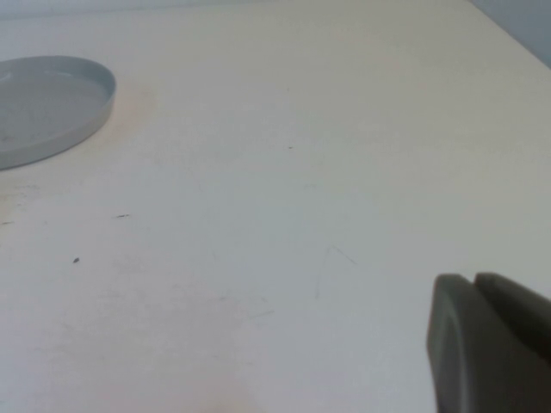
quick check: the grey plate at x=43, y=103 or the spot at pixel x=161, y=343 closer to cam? The spot at pixel x=161, y=343 sits closer.
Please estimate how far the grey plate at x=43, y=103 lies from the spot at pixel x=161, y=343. About 31.8 centimetres.
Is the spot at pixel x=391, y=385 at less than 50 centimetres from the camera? yes
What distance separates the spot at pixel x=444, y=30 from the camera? Its depth is about 62.3 centimetres.
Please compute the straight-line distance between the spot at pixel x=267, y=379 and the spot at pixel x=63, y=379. About 10.7 centimetres, straight-line.
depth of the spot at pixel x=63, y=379 It's 27.6 centimetres away.
